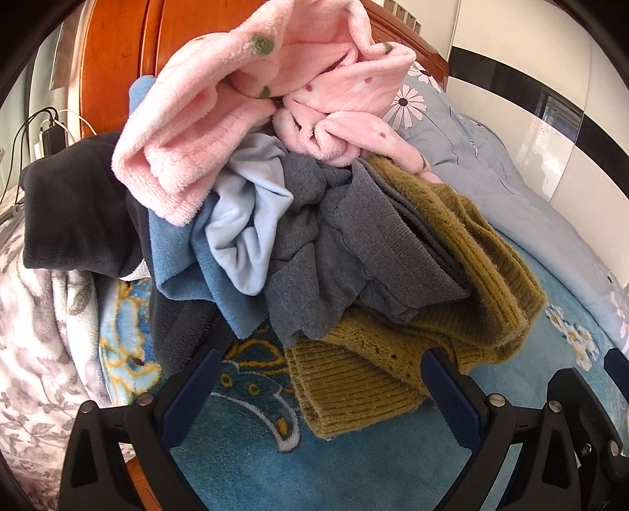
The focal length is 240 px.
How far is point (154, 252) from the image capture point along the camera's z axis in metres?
0.112

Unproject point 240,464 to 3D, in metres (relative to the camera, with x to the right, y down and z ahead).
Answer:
(-0.052, 0.124, 0.117)

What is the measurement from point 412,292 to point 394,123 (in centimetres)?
53.1

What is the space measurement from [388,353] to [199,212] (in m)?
0.149

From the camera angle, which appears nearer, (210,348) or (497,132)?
(210,348)

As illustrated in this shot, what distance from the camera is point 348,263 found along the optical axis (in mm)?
167

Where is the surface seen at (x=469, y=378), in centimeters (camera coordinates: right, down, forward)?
(6.1, 4.2, 7.8)

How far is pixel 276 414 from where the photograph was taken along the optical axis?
0.486ft

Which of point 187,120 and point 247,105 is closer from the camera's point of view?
point 187,120

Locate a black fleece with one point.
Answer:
[74,212]

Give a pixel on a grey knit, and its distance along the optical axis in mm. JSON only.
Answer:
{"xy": [334, 251], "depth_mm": 169}

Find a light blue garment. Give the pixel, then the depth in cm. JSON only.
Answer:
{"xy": [251, 220], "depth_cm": 14.3}

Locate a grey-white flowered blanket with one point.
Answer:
(35, 334)

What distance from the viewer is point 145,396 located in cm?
6.3

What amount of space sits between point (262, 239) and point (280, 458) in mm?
144

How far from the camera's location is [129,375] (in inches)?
5.63

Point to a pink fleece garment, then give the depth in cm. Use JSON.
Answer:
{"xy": [220, 129], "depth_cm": 11.8}

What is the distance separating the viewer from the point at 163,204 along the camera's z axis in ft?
0.348

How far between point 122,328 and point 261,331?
0.468 feet

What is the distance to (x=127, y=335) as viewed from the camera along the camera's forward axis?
167 millimetres

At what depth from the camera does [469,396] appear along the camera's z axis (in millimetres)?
68

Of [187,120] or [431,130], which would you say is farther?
[431,130]

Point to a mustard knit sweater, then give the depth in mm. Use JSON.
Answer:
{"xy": [393, 353], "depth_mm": 150}
